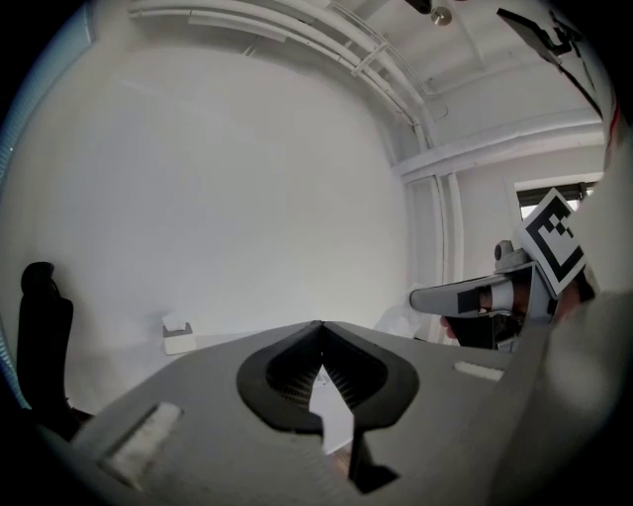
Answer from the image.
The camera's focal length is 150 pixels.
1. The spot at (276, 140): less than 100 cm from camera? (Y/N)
Y
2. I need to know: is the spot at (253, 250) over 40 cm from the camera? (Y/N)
Y
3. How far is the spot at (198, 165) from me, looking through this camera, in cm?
50.3
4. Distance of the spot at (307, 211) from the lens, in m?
0.795
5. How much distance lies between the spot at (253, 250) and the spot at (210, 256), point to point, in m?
0.189
